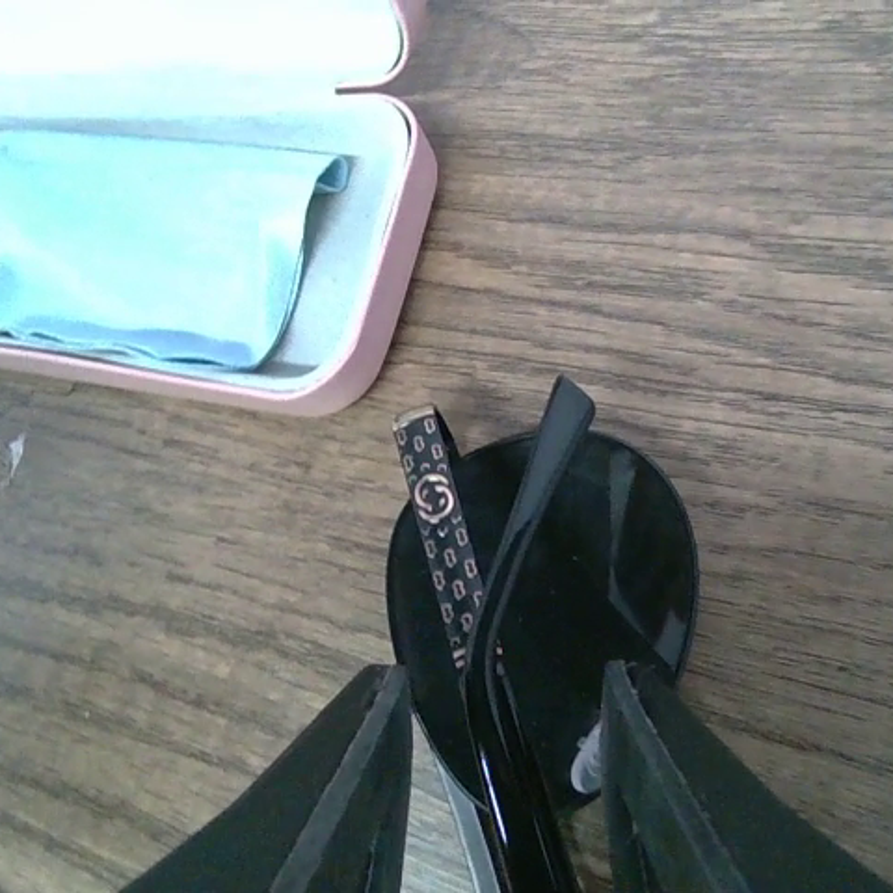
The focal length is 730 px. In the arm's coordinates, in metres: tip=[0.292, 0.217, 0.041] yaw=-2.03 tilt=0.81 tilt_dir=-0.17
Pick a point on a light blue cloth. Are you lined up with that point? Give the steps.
Light blue cloth: pixel (80, 242)
Where the gripper would land if it went straight down: (525, 707)
Gap right in the picture ~ -0.110 m
Gap up in the picture ~ 0.104 m
Picture right, in the arm's axes = (cos(yaw), sin(yaw)) = (cos(-2.03), sin(-2.03)) = (-0.443, -0.896)
Picture up, in the arm's axes = (-sin(yaw), cos(yaw)) = (0.896, -0.443)
Move = gap right * picture right + gap up * picture up = -0.110 * (-0.443, -0.896) + 0.104 * (0.896, -0.443) = (0.142, 0.052) m
New position = tip + move = (0.292, 0.217) + (0.142, 0.052) = (0.434, 0.269) m
Distance to move = sqrt(0.142**2 + 0.052**2) = 0.151 m
Lined up (within 0.02 m)? 0.151 >= 0.02, so no
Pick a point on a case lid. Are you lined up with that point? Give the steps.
Case lid: pixel (23, 56)
Where the gripper would land if it went straight down: (525, 707)
Gap right in the picture ~ -0.128 m
Gap up in the picture ~ 0.155 m
Picture right, in the arm's axes = (cos(yaw), sin(yaw)) = (cos(-2.03), sin(-2.03)) = (-0.443, -0.896)
Picture up, in the arm's axes = (-sin(yaw), cos(yaw)) = (0.896, -0.443)
Move = gap right * picture right + gap up * picture up = -0.128 * (-0.443, -0.896) + 0.155 * (0.896, -0.443) = (0.196, 0.046) m
New position = tip + move = (0.292, 0.217) + (0.196, 0.046) = (0.488, 0.263) m
Distance to move = sqrt(0.196**2 + 0.046**2) = 0.201 m
Lined up (within 0.02 m)? 0.201 >= 0.02, so no
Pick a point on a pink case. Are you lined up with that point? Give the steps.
Pink case: pixel (341, 380)
Where the gripper would land if it went straight down: (525, 707)
Gap right in the picture ~ -0.036 m
Gap up in the picture ~ 0.058 m
Picture right, in the arm's axes = (cos(yaw), sin(yaw)) = (cos(-2.03), sin(-2.03)) = (-0.443, -0.896)
Picture up, in the arm's axes = (-sin(yaw), cos(yaw)) = (0.896, -0.443)
Move = gap right * picture right + gap up * picture up = -0.036 * (-0.443, -0.896) + 0.058 * (0.896, -0.443) = (0.068, 0.007) m
New position = tip + move = (0.292, 0.217) + (0.068, 0.007) = (0.360, 0.224) m
Distance to move = sqrt(0.068**2 + 0.007**2) = 0.068 m
Lined up (within 0.02 m)? 0.068 >= 0.02, so no
